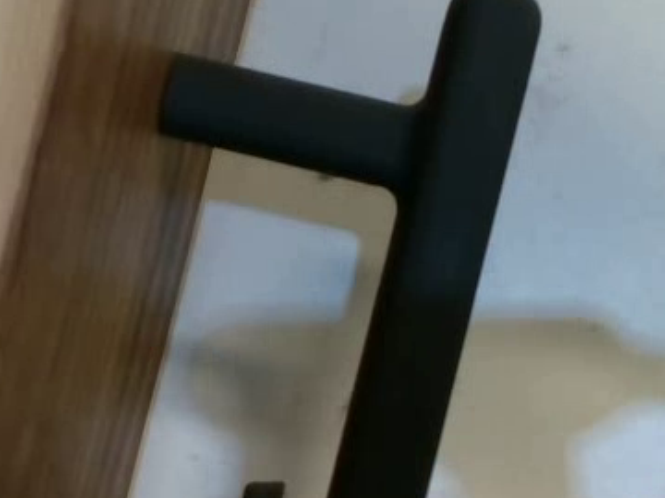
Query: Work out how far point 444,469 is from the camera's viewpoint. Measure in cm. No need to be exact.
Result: Point 444,469 sits about 25 centimeters away.
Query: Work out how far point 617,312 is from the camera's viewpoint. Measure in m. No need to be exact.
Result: Roughly 0.26 meters.
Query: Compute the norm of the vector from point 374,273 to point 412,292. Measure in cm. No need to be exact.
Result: 9 centimeters or so.
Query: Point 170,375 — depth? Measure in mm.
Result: Around 254 millimeters.
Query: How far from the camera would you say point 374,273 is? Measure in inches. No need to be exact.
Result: I'd say 10 inches.
